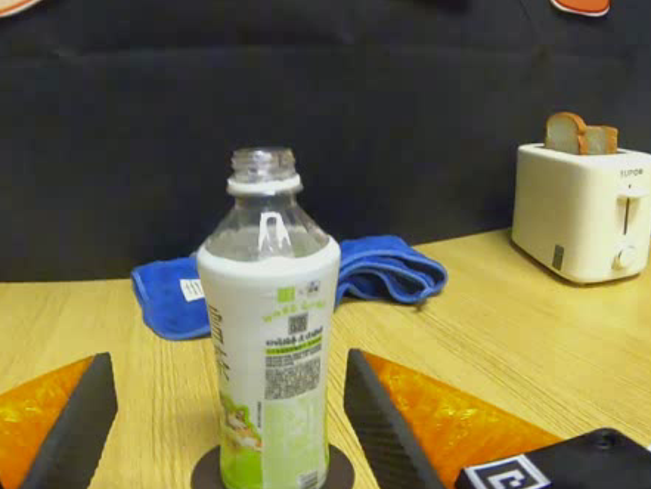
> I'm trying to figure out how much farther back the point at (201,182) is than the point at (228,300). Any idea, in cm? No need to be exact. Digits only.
36
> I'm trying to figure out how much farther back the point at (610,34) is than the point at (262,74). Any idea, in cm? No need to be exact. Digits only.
14
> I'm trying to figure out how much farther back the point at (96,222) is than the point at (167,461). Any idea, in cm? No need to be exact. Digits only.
24
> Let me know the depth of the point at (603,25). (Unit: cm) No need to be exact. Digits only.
60
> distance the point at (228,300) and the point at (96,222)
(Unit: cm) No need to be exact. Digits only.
41
